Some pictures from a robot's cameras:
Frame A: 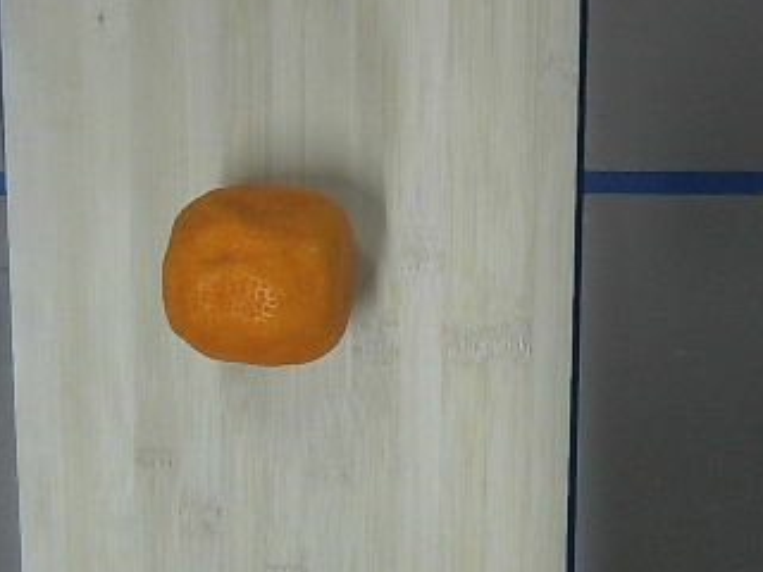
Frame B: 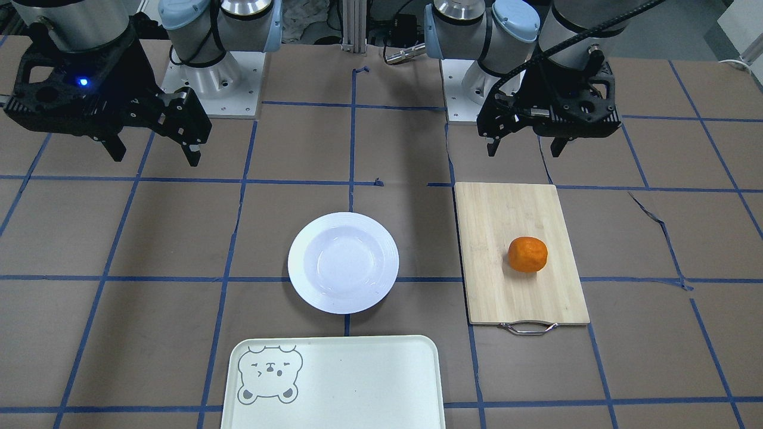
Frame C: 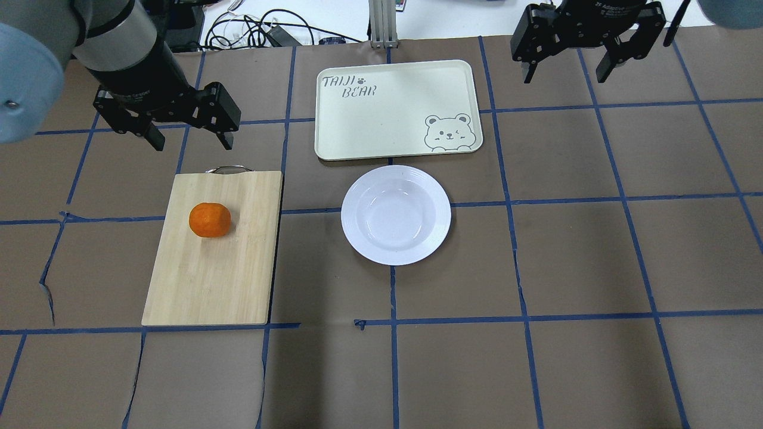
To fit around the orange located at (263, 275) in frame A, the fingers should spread 7.4 centimeters.
